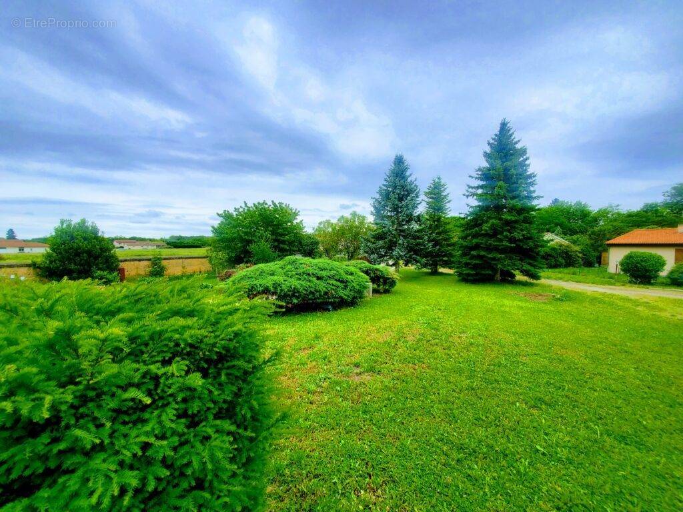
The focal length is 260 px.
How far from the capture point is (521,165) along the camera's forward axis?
46.8 feet

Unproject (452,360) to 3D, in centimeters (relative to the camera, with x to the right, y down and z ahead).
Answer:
(188, 177, 433)

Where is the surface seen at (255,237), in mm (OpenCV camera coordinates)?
(-5313, -1178, 15836)

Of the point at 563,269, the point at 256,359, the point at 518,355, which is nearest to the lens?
the point at 256,359

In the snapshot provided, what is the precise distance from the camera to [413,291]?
10.9 m

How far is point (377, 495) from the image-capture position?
2082 mm

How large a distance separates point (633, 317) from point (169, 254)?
26071 mm

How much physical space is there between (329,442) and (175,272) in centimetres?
2057

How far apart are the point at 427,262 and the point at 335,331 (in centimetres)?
1197

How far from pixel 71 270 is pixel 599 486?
55.6ft

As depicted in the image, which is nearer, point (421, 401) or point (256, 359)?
point (256, 359)

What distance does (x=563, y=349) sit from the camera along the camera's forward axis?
4.81 metres

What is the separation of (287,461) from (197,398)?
156 centimetres

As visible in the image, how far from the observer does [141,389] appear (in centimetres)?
120

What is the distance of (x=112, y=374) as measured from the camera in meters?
1.14

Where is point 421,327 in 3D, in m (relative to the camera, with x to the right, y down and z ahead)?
(1.85, 1.66, 5.93)

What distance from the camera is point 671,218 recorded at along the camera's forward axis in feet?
81.1

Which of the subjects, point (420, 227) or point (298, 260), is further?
point (420, 227)

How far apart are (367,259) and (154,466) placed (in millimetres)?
16264

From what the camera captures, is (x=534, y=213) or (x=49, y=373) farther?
(x=534, y=213)

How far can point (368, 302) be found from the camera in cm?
880

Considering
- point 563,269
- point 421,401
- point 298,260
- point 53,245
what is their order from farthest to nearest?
1. point 563,269
2. point 53,245
3. point 298,260
4. point 421,401

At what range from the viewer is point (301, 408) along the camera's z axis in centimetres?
308
